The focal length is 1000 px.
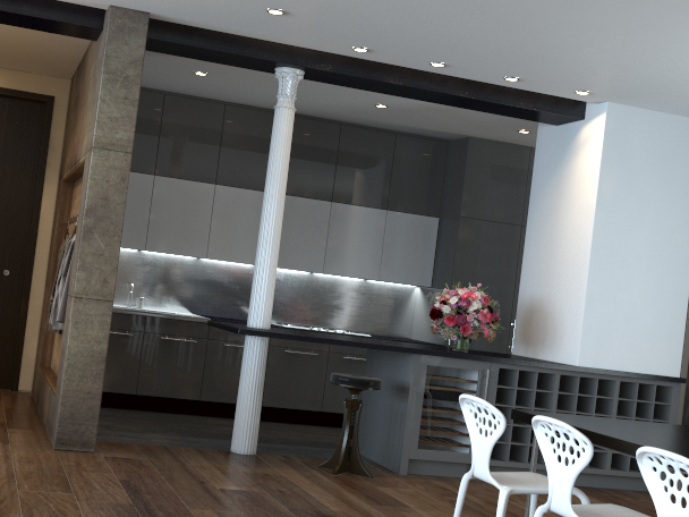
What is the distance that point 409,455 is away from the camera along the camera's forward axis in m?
7.47

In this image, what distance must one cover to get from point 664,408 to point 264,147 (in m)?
4.31

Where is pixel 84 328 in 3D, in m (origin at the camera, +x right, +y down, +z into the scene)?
(-1.74, 0.47, 6.59)

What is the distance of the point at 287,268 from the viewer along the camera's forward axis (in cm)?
989

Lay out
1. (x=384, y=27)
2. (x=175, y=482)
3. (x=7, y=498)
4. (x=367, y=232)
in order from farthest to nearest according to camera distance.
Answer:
(x=367, y=232) → (x=384, y=27) → (x=175, y=482) → (x=7, y=498)

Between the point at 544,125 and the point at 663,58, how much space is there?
2231 millimetres

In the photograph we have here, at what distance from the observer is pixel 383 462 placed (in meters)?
7.74

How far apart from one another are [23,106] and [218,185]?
6.54ft

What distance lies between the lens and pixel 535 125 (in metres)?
9.24

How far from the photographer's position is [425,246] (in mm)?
10412

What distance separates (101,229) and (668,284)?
4474 millimetres

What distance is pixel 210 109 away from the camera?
9620 millimetres

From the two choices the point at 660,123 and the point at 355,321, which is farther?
the point at 355,321

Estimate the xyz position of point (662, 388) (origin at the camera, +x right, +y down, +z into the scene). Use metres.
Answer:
(2.56, 1.05, 8.39)

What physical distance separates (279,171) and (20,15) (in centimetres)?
215

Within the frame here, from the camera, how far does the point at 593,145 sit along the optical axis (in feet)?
26.6

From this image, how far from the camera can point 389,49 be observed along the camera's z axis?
708 centimetres

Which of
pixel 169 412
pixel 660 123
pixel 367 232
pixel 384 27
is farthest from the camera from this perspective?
pixel 367 232

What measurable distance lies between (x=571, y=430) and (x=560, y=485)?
306 millimetres

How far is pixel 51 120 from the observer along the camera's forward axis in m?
9.32

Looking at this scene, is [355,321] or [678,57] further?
[355,321]

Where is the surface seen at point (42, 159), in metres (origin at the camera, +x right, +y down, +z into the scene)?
(-2.85, -0.94, 9.29)

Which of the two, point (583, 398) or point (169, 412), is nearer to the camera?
point (583, 398)
